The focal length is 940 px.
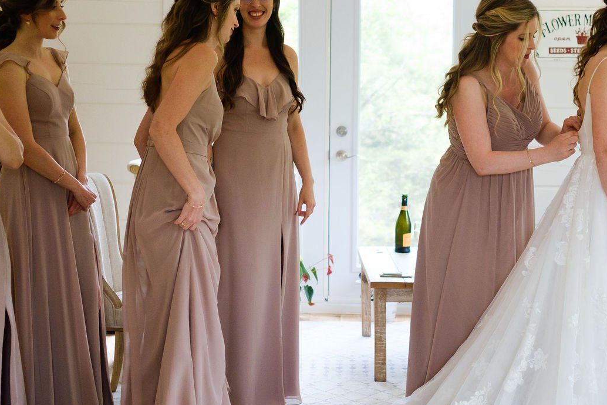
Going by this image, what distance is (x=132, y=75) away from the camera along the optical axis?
5752mm

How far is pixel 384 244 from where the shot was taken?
5808 millimetres

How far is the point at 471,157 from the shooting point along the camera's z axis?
312 cm

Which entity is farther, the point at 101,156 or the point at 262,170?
the point at 101,156

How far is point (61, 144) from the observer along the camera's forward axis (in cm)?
334

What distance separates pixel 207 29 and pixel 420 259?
3.60 ft

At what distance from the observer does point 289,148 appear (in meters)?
3.78

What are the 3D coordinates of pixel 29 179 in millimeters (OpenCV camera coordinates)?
(-930, -78, 3266)

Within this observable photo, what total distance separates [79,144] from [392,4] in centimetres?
266

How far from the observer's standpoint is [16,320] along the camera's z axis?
3208 mm

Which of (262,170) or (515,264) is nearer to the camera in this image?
(515,264)

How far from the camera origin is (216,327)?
3129 millimetres

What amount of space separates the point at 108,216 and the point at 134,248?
1322 mm

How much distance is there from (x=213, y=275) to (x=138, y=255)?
0.83 ft

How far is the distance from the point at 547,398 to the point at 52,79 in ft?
6.59

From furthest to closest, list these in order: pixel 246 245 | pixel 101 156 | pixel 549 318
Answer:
pixel 101 156 → pixel 246 245 → pixel 549 318

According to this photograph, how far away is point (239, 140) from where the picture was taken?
3639mm

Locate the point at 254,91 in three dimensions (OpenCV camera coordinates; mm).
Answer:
(-185, -424, 3607)

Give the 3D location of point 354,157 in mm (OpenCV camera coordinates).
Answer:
(319, -275, 5777)

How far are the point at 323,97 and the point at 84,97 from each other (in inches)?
57.0

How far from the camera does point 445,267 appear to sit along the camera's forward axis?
3246 mm

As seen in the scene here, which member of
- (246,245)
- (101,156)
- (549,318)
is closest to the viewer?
(549,318)

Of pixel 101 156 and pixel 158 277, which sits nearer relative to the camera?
pixel 158 277
